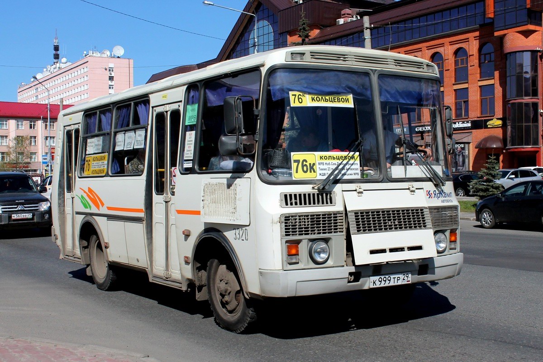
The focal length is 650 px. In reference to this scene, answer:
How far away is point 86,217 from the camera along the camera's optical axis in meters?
10.2

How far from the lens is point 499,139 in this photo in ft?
174

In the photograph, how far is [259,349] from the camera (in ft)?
20.5

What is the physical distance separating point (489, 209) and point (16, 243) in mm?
13869

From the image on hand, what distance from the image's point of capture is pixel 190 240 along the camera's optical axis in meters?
7.39

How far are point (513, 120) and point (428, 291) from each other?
4567cm

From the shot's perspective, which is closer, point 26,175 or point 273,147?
point 273,147

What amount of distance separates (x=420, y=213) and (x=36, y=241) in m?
14.1

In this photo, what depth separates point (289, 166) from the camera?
6.20 meters

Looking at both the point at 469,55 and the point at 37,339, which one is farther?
the point at 469,55

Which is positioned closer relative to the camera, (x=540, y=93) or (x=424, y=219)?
(x=424, y=219)

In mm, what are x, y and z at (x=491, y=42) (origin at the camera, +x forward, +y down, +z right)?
(53250, -11281, 17957)

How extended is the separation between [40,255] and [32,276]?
3.30 meters

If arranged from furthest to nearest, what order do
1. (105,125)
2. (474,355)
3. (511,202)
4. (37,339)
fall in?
(511,202) > (105,125) > (37,339) > (474,355)

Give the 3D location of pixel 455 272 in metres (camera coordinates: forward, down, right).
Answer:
(6.88, 0.97, 1.94)

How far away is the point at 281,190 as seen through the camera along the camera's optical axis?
20.0ft

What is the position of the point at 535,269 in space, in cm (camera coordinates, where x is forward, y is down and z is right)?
(1081, 146, 437)

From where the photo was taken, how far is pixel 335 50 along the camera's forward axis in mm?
6637

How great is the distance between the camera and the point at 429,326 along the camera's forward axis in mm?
6926

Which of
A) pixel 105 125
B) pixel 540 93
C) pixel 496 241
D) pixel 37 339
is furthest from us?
pixel 540 93

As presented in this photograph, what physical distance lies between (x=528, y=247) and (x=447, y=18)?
148 ft

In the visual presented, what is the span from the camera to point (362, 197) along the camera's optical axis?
6375 millimetres

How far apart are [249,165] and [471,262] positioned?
6807 mm
